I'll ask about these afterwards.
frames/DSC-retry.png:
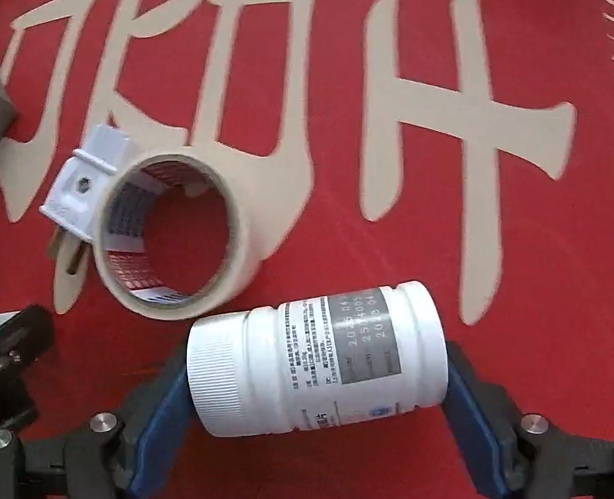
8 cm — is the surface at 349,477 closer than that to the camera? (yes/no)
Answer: no
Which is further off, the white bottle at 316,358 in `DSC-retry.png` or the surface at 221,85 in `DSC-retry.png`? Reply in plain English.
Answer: I think the surface at 221,85 in `DSC-retry.png`.
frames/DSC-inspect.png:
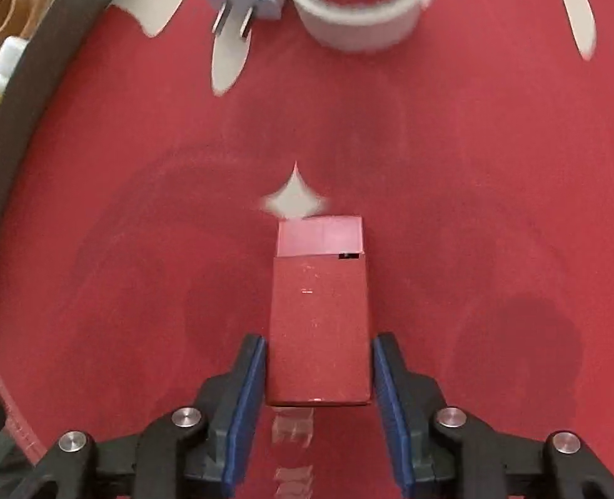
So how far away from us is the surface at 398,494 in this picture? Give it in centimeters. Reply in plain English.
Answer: About 18.2 cm.
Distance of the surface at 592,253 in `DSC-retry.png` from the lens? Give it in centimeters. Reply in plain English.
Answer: Roughly 12.8 cm.
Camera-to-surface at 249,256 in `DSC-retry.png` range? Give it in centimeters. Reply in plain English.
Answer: Looks like 11.4 cm.
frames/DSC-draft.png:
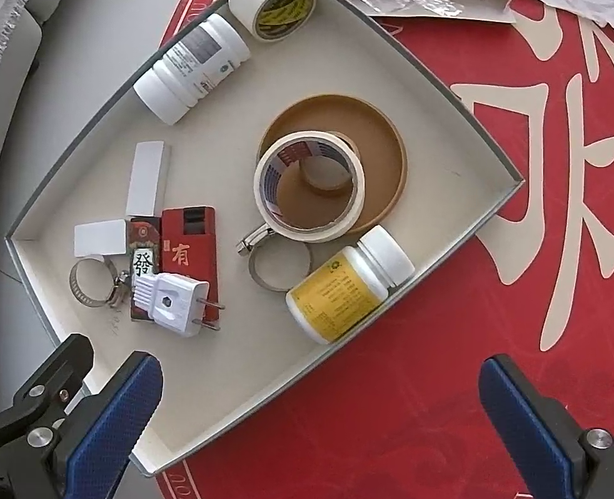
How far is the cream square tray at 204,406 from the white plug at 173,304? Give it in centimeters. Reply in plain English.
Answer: It comes to 7.8 cm.
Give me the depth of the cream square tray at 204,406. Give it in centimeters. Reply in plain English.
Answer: 23.3 cm.
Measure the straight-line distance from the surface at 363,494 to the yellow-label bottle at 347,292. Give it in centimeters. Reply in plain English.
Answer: Somewhere around 14.7 cm.
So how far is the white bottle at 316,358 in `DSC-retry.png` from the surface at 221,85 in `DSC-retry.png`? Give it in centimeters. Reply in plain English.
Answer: Approximately 10.6 cm.
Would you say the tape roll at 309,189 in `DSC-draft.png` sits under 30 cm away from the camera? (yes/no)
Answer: yes
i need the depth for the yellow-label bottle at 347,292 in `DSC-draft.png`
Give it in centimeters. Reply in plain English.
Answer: Maybe 18.5 cm.
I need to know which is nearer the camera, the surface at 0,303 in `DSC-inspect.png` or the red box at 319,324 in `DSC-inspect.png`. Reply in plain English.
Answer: Closer: the red box at 319,324 in `DSC-inspect.png`
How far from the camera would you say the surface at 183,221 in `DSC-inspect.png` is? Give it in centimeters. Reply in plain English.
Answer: I'd say 18.0 cm.
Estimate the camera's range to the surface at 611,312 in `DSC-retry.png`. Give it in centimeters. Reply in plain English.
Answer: Looks like 12.6 cm.
